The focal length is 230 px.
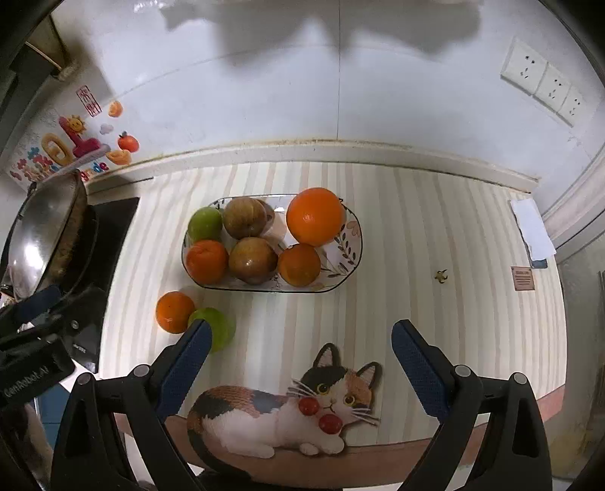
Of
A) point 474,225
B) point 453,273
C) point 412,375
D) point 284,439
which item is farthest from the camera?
point 474,225

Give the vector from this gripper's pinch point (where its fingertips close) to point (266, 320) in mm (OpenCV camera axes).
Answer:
(-50, 52, 189)

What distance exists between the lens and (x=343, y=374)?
0.280m

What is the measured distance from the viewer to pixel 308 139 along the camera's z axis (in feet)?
1.276

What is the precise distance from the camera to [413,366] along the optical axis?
0.081 metres

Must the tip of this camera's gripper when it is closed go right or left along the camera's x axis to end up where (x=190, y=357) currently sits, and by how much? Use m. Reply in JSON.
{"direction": "left", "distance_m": 0.048}

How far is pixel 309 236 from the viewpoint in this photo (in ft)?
0.966

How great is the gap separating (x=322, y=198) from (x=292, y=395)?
264 millimetres

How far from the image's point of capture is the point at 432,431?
0.228 metres

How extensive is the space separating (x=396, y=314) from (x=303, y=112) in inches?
13.74

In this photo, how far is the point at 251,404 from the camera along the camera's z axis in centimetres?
27.1

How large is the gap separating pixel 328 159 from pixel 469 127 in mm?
287

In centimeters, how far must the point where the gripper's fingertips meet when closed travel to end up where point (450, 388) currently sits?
8.8

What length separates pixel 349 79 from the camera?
0.873ft

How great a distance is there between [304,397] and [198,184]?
1.410 ft

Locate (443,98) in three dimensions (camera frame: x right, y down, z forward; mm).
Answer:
(230, -256, 257)

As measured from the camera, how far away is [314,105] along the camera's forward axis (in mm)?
319

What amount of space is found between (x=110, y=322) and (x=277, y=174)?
1.440 feet

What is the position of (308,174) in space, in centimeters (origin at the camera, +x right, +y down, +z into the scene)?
(1.4, -15.4, 41.4)

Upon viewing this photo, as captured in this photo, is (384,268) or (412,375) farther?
(384,268)

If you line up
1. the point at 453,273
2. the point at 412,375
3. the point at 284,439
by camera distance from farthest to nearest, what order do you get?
the point at 453,273 > the point at 284,439 > the point at 412,375

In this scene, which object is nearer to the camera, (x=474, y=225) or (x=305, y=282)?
(x=305, y=282)

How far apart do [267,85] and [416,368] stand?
0.385 metres

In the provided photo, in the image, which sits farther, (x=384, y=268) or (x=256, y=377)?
(x=384, y=268)

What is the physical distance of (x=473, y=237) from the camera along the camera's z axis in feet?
1.118

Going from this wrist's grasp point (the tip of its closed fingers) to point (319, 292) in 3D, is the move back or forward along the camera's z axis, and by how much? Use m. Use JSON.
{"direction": "forward", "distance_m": 0.171}

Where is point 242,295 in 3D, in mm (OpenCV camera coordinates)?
(-86, 57, 335)
